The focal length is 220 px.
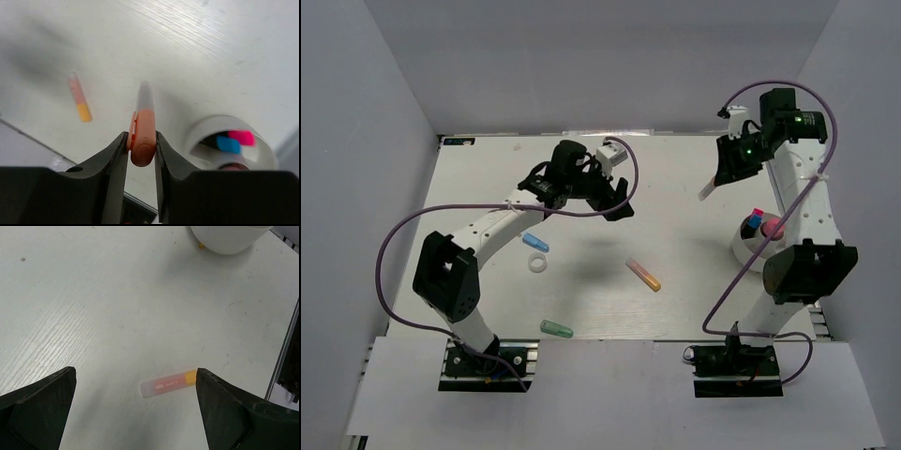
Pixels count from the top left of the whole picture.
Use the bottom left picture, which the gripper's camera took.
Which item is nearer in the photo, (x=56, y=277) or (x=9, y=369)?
(x=9, y=369)

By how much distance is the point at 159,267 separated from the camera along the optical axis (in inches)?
15.79

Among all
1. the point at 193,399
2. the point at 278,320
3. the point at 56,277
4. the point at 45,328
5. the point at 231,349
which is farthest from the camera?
the point at 278,320

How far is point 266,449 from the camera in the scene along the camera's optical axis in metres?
0.064

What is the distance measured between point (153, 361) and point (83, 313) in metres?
0.135

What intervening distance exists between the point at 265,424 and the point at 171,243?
16.25 inches

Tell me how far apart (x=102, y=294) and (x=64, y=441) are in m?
0.228

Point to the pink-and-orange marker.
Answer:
[169, 383]

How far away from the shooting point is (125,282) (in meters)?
0.373

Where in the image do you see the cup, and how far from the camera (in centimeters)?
(230, 238), 38.7 centimeters

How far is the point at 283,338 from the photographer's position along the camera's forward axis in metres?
0.462

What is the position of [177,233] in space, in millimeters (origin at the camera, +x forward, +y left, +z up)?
(431, -54, 203)

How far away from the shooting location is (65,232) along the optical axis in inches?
14.09

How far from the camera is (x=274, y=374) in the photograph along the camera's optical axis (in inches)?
17.14

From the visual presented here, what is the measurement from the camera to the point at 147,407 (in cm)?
33.7

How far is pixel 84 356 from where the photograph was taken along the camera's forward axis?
1.064ft

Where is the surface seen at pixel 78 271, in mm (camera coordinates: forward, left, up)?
(350, 115, 107)

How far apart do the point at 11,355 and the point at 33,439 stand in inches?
9.72

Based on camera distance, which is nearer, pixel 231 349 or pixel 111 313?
pixel 111 313
